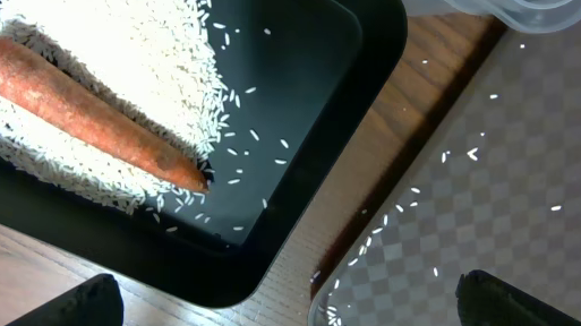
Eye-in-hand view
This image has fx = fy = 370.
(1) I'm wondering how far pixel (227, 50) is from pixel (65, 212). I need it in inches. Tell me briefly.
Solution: I'd say 5.1 inches.
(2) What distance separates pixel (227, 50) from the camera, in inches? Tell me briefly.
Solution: The depth is 7.8 inches.
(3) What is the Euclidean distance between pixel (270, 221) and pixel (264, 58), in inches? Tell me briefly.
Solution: It's about 3.7 inches.
